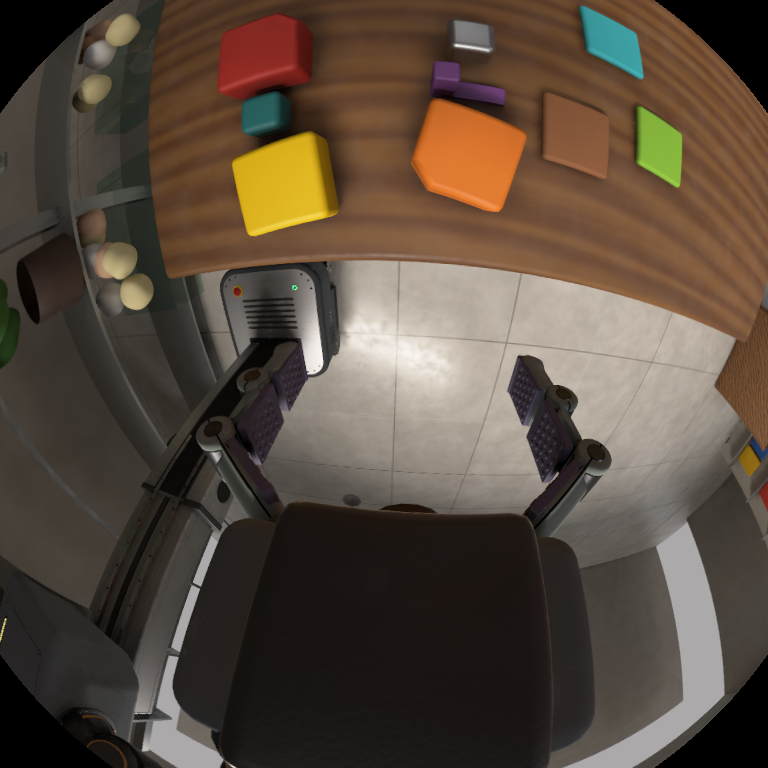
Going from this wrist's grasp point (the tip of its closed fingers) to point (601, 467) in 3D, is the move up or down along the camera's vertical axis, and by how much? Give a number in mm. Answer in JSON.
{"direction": "down", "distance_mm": 37}

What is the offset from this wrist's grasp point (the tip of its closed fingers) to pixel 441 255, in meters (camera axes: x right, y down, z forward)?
(0.049, -0.129, 0.139)

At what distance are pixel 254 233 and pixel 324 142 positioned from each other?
11.4 centimetres

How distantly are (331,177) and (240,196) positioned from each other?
9.1 cm

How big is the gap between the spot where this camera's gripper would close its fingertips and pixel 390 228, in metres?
0.20

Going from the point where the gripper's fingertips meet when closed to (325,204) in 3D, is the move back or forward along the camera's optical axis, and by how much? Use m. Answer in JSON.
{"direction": "forward", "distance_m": 0.076}

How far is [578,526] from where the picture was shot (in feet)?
7.64

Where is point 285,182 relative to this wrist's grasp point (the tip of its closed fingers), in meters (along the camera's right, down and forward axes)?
(-0.101, -0.173, 0.061)

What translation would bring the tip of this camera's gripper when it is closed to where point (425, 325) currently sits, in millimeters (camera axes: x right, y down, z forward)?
(165, -241, 1048)

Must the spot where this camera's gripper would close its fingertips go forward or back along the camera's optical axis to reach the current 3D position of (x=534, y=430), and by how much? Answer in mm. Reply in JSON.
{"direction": "back", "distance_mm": 33}

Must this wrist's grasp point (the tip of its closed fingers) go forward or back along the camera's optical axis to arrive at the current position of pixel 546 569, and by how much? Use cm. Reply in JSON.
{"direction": "back", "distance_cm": 10.1}

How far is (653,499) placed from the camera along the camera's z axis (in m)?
2.04

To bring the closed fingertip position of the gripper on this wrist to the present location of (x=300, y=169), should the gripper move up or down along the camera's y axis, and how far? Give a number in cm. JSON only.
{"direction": "up", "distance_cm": 18.0}

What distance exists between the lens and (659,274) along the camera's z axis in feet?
0.76

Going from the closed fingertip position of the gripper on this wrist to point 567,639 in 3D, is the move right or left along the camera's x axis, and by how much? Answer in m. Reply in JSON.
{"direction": "right", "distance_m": 0.019}

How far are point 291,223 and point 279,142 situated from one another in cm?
8.3

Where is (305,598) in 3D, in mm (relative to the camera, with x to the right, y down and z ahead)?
(-8, 21, 21)

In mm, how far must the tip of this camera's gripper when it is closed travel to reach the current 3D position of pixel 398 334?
1108

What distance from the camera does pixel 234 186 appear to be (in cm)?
23.8

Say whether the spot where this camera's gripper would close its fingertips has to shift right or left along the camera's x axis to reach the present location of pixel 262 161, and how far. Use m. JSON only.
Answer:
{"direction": "left", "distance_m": 0.124}
